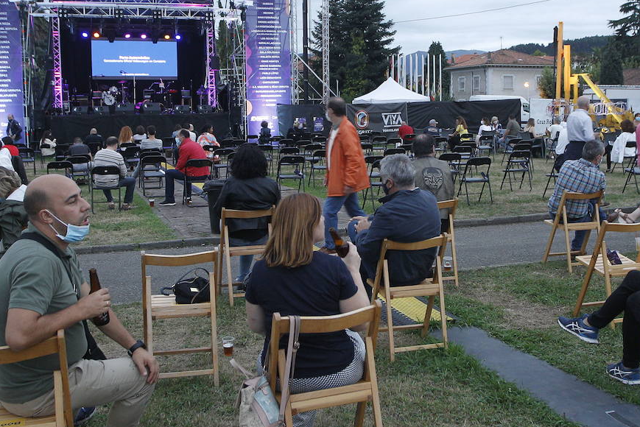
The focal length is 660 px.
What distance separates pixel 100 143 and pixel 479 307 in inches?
517

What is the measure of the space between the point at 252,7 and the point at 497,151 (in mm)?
10950

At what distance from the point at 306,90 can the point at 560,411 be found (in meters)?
24.6

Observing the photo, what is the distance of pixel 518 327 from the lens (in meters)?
5.05

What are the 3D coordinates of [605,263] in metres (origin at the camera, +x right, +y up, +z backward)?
(2.19, -0.39, -4.98)

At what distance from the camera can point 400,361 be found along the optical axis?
446 cm

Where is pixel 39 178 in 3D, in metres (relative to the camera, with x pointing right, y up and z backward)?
(-1.20, 0.15, -2.92)

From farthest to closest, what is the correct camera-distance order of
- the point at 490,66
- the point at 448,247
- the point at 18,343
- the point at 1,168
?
the point at 490,66
the point at 448,247
the point at 1,168
the point at 18,343

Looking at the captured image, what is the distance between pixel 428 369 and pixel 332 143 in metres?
3.28

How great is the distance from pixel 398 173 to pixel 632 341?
6.23ft

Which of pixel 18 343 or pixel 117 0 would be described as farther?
pixel 117 0

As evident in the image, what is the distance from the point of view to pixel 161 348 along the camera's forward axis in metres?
4.94

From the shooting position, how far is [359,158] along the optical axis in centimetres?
686

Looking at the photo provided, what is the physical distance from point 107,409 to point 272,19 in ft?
75.7

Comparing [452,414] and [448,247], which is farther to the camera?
[448,247]

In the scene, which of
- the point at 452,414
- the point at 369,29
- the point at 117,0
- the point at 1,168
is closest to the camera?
the point at 452,414

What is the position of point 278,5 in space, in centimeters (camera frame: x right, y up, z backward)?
(-163, 813, -2541)

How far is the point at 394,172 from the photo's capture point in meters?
4.84

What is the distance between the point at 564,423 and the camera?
138 inches

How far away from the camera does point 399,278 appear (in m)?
4.63

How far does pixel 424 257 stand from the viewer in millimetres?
4658

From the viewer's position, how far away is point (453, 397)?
391 centimetres

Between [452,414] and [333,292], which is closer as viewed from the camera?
[333,292]
